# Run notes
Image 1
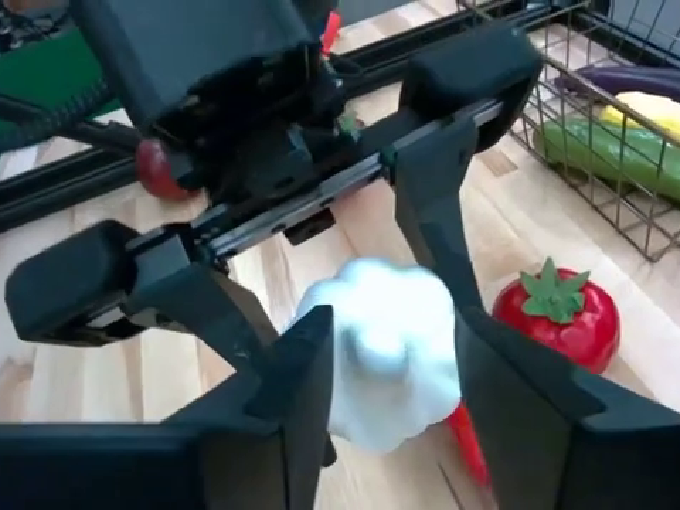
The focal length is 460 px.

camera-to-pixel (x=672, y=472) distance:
45 millimetres
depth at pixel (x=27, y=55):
1256 millimetres
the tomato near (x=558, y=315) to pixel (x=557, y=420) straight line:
193 millimetres
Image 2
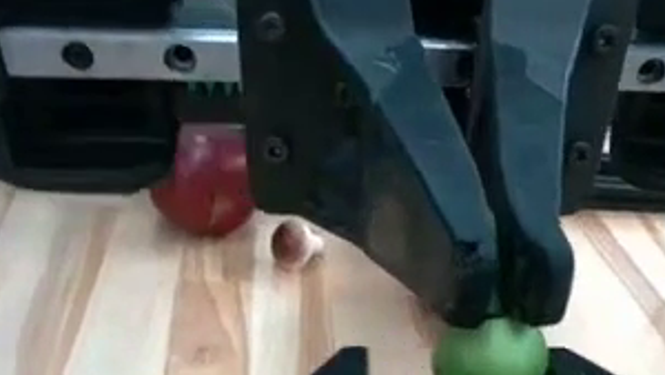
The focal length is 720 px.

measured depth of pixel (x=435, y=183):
96 millimetres
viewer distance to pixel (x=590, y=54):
137 millimetres
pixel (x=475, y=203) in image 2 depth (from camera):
93 millimetres
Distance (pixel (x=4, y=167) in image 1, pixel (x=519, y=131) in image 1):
619 millimetres
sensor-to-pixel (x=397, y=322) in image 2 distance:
405 millimetres
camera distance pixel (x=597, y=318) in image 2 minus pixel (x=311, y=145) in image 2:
279 millimetres
